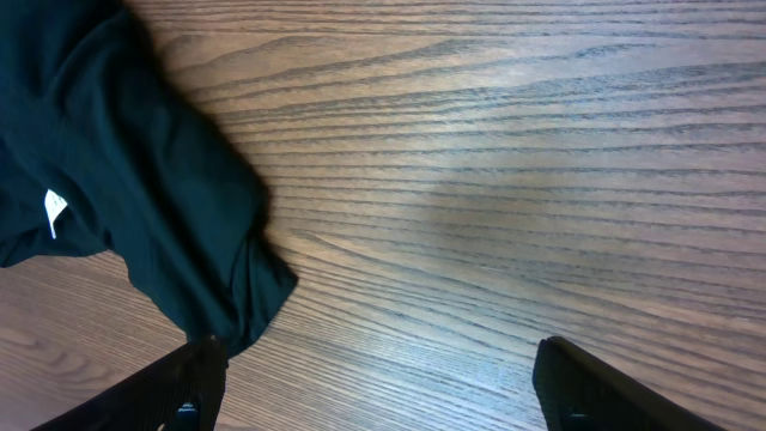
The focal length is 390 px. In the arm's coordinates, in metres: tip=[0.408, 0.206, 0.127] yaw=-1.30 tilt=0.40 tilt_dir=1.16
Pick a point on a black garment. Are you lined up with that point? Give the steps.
Black garment: pixel (108, 143)
Where the gripper would land: (455, 235)
Gap right in the picture ~ -0.213 m
Gap up in the picture ~ 0.052 m
Picture right, in the arm's axes = (cos(yaw), sin(yaw)) = (cos(-1.30), sin(-1.30)) = (0.267, -0.964)
Picture up, in the arm's axes = (-sin(yaw), cos(yaw)) = (0.964, 0.267)
Move = gap right * picture right + gap up * picture up = -0.213 * (0.267, -0.964) + 0.052 * (0.964, 0.267) = (-0.007, 0.219) m
Target = tip + move = (0.408, 0.206) + (-0.007, 0.219) = (0.401, 0.425) m
Distance to move = sqrt((-0.007)**2 + 0.219**2) = 0.219 m
Lined up (within 0.02 m)? 0.219 >= 0.02, so no
